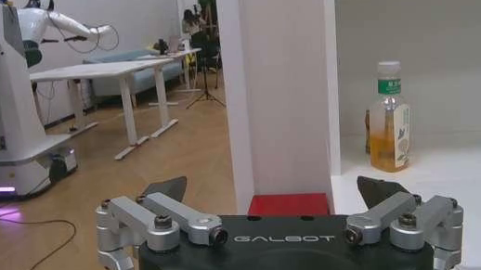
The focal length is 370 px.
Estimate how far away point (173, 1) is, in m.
7.101
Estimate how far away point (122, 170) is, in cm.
282.7
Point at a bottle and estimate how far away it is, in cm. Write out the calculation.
Position in the image: (389, 112)
Endpoints: (390, 61), (390, 171)
Apparent size = 171 - 61 = 110 px
Real size ≈ 20.3 cm
Depth = focal length × real size / apparent size = 370 × 20.3 / 110 = 68.3 cm
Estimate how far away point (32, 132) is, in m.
2.497
